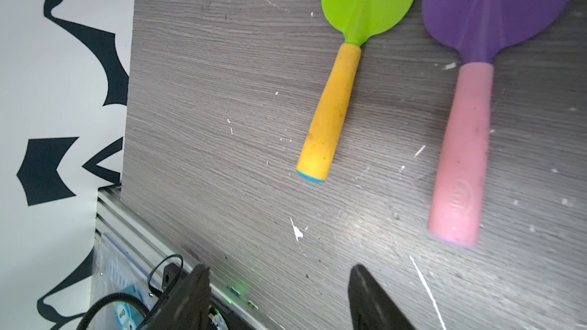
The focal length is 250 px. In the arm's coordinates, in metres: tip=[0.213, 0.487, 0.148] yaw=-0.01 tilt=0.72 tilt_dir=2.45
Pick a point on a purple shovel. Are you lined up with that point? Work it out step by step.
Purple shovel: pixel (478, 75)
Going straight down, the gripper lands at: (373, 197)
Error right in the image ~ 0.063 m
Error up in the image ~ 0.082 m
Image right, in the arm's axes = (cos(yaw), sin(yaw)) = (cos(-0.01), sin(-0.01)) = (1.000, -0.010)
Image up, in the arm's axes = (-sin(yaw), cos(yaw)) = (0.010, 1.000)
Move = error right * image right + error up * image up = 0.063 * (1.000, -0.010) + 0.082 * (0.010, 1.000) = (0.064, 0.081) m
Goal = tip + move = (0.213, 0.487) + (0.064, 0.081) = (0.277, 0.568) m
Distance to move = sqrt(0.064**2 + 0.081**2) = 0.103 m
Lined up (within 0.02 m)? 0.103 >= 0.02, so no
